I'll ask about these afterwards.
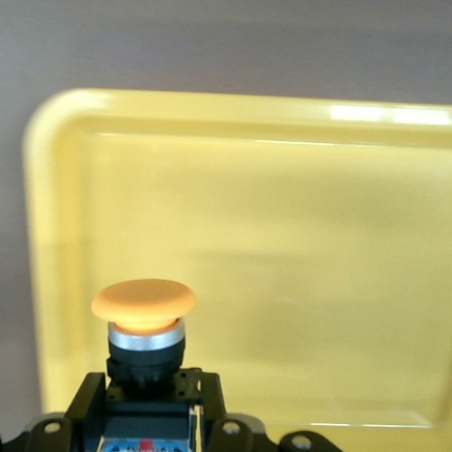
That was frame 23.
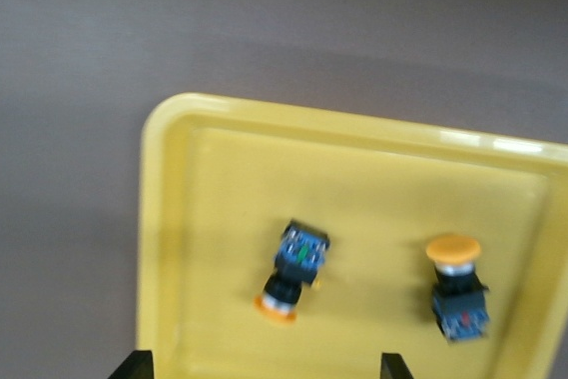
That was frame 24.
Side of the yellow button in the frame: right.
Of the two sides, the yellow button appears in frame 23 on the left.
